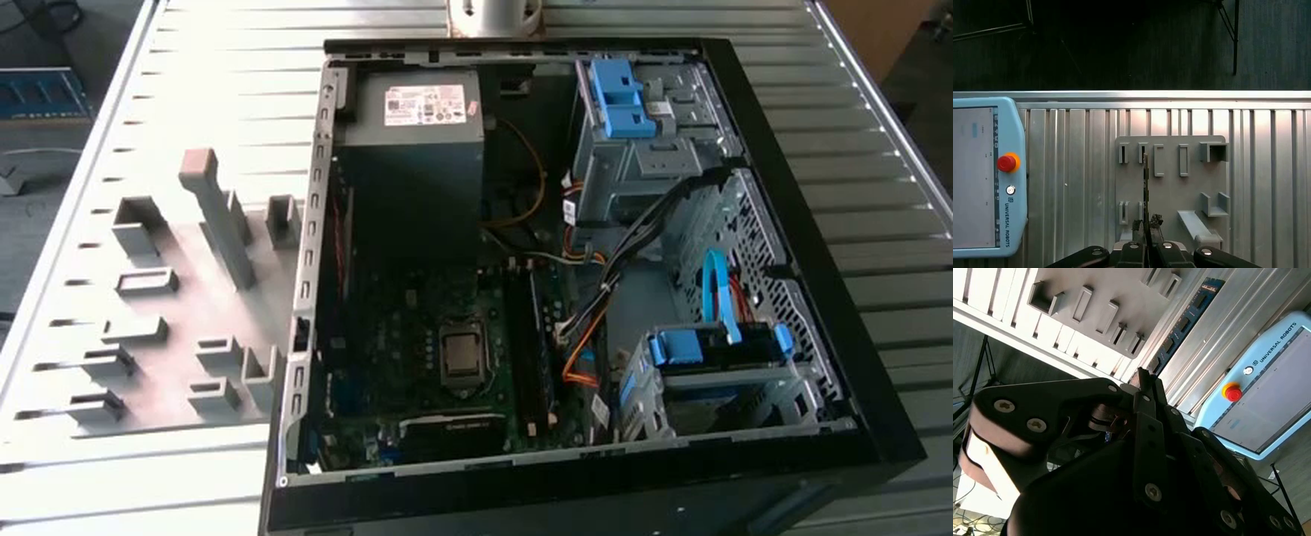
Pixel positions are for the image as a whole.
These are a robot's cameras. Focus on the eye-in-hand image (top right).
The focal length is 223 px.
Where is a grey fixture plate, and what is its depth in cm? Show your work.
Position in the image: (1172, 187)
Opposite edges: (1115, 193), (1224, 192)
Size in the image = √((1224 − 1115)² + (193 − 192)²) = 109 px
True size ≈ 20.4 cm
Depth = focal length × true size / size in the image = 223 × 20.4 / 109 = 41.7 cm
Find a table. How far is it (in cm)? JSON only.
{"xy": [1075, 168], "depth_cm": 43.1}
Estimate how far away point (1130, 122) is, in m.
0.43
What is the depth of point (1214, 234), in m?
0.29
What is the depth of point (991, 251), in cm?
39.7
